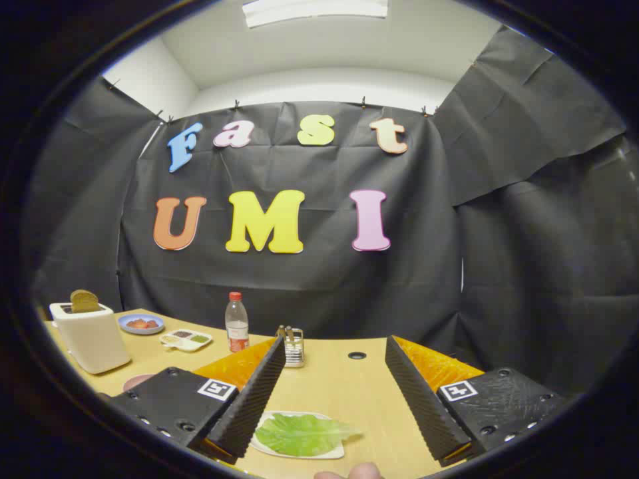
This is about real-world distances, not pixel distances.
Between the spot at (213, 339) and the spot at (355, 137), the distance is 123 cm.
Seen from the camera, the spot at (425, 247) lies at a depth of 87 cm.
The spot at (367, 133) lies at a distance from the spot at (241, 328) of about 116 cm.
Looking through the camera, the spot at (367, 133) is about 101 cm away.
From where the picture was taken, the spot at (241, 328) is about 50 cm away.
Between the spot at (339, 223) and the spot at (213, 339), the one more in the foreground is the spot at (213, 339).
